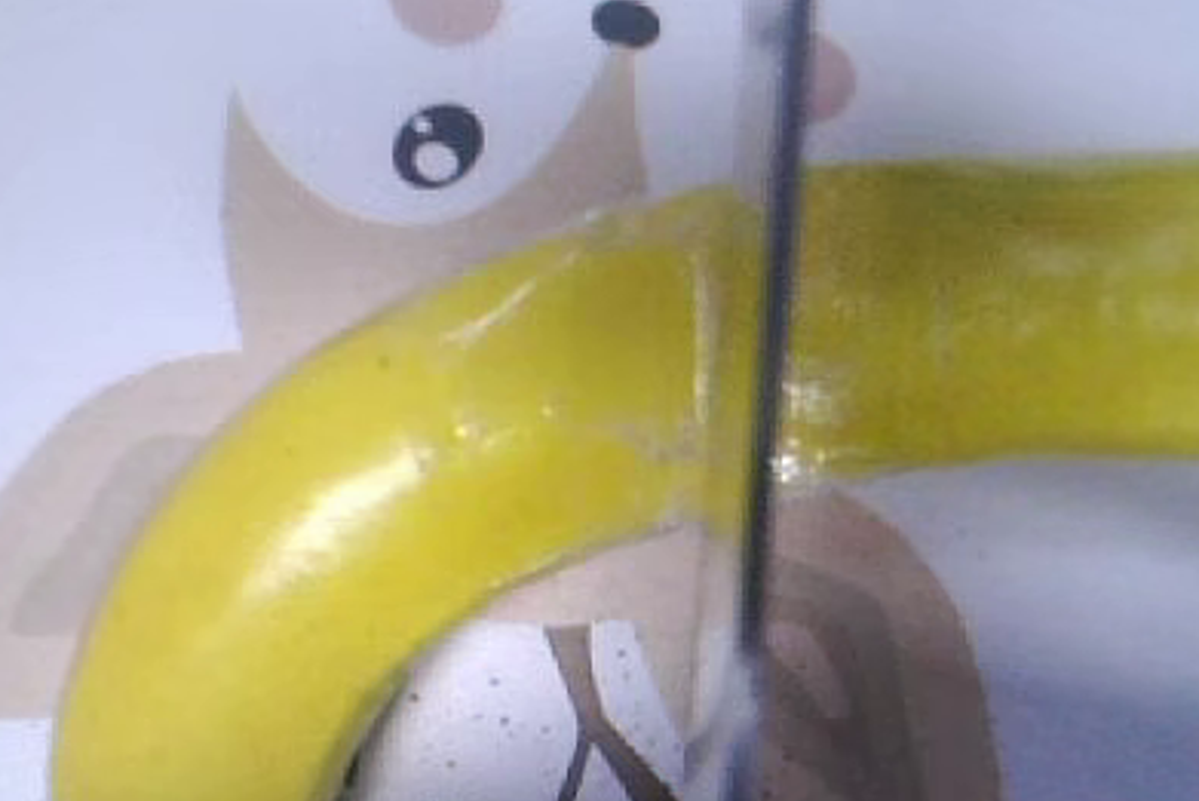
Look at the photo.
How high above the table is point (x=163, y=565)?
2.6 cm.
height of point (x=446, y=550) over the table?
2.7 cm.
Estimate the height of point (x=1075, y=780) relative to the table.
0.0 cm.
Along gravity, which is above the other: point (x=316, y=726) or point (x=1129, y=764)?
Point (x=316, y=726).
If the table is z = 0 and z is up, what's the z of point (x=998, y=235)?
3.5 cm.
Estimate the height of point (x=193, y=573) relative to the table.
2.7 cm.
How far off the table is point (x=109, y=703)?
2.3 cm.
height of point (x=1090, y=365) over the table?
3.3 cm.
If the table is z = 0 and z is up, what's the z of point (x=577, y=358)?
3.0 cm.
